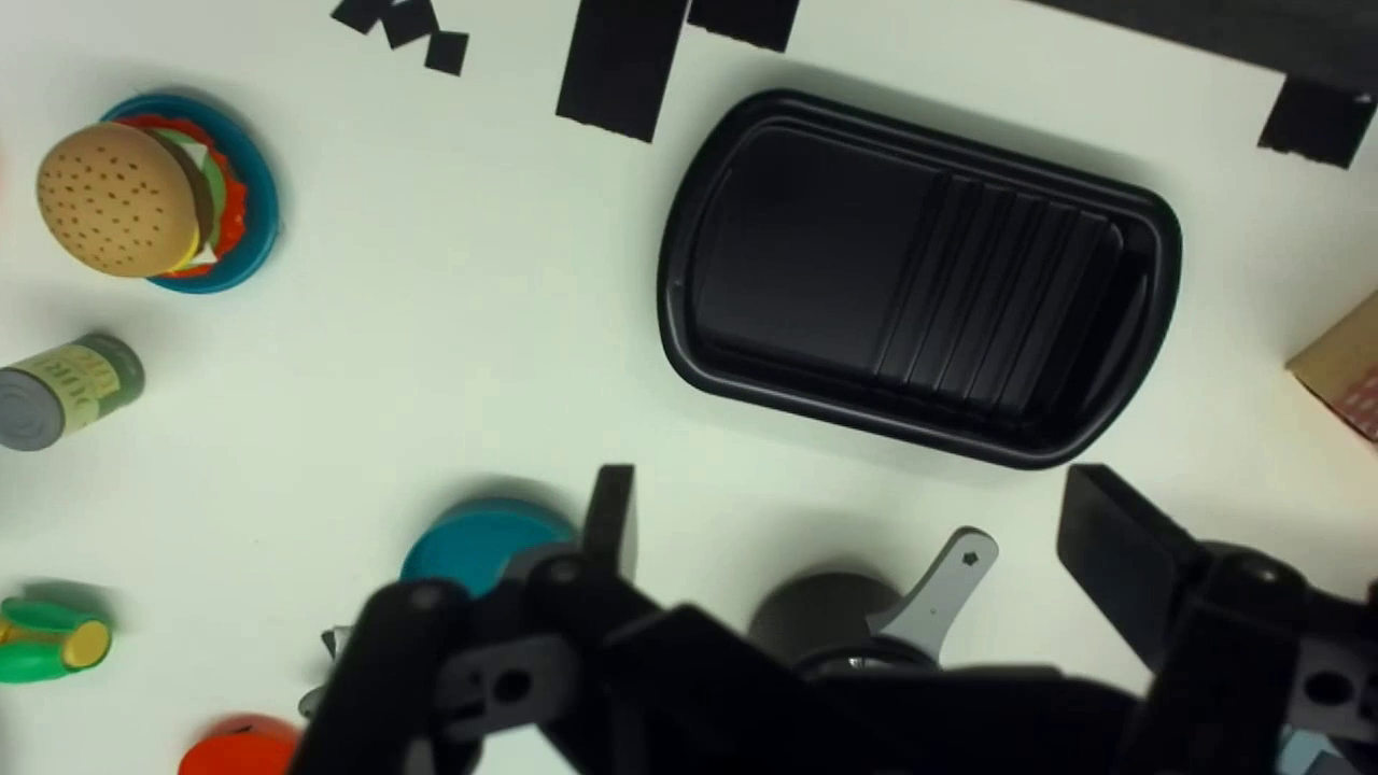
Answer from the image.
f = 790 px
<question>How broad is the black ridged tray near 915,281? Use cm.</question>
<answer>15.3 centimeters</answer>
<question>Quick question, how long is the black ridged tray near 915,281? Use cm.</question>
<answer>25.6 centimeters</answer>
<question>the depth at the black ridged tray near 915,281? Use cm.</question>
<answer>41.5 centimeters</answer>
